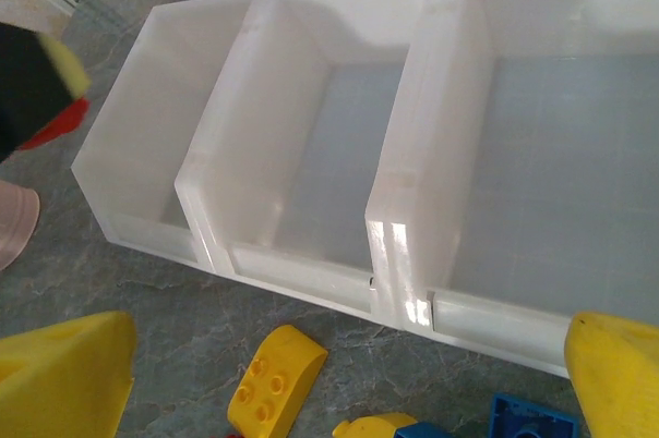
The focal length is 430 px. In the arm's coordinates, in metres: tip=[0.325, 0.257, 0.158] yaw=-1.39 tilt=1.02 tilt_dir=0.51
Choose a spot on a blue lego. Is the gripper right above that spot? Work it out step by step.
Blue lego: at (516, 418)
Going straight down, the gripper lands at: (486, 366)
Offset right in the image ~ 0.013 m
Offset up in the image ~ -0.021 m
Image right, in the arm's axes = (cos(yaw), sin(yaw)) = (cos(-1.39), sin(-1.39)) = (0.180, -0.984)
Image up, in the arm's axes = (-sin(yaw), cos(yaw)) = (0.984, 0.180)
Move = offset right * image right + offset up * image up = 0.013 * (0.180, -0.984) + (-0.021) * (0.984, 0.180) = (-0.018, -0.017) m
Target = tip + move = (0.325, 0.257) + (-0.018, -0.017) = (0.307, 0.240) m
Length of the move = sqrt((-0.018)**2 + (-0.017)**2) = 0.025 m
Lined up (within 0.02 m)? 0.025 >= 0.02, so no
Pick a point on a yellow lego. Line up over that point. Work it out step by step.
Yellow lego: at (286, 364)
Going straight down, the gripper lands at: (486, 366)
Offset right in the image ~ -0.102 m
Offset up in the image ~ 0.002 m
Image right, in the arm's axes = (cos(yaw), sin(yaw)) = (cos(-1.39), sin(-1.39)) = (0.180, -0.984)
Image up, in the arm's axes = (-sin(yaw), cos(yaw)) = (0.984, 0.180)
Move = offset right * image right + offset up * image up = -0.102 * (0.180, -0.984) + 0.002 * (0.984, 0.180) = (-0.016, 0.101) m
Target = tip + move = (0.325, 0.257) + (-0.016, 0.101) = (0.309, 0.358) m
Length of the move = sqrt((-0.016)**2 + 0.101**2) = 0.102 m
Lined up already (within 0.02 m)? 0.102 >= 0.02, so no
